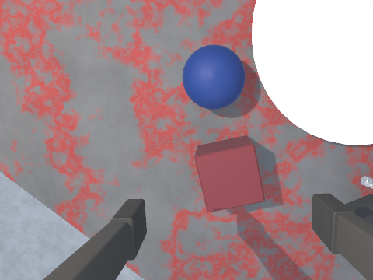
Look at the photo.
- Say which is nearer to the lens: the ball @ (x=213, y=77) or the plate @ (x=357, y=64).
- the ball
- So how far away from us is the block @ (x=229, y=174) in this picture? Write numbers in words.
- two hundred twelve millimetres
- Depth of pixel (x=289, y=184) from the viewer? Write numbers in words.
- two hundred sixty-one millimetres
- Find the distance between pixel (x=368, y=168) and the camera. Write numbers in words.
- two hundred forty-eight millimetres
- Estimate depth: pixel (x=15, y=272). Write numbers in words.
- one thousand four hundred twenty-four millimetres
- I want to know how far pixel (x=99, y=155) is from the camera. Write numbers in words.
- two hundred seventy-nine millimetres
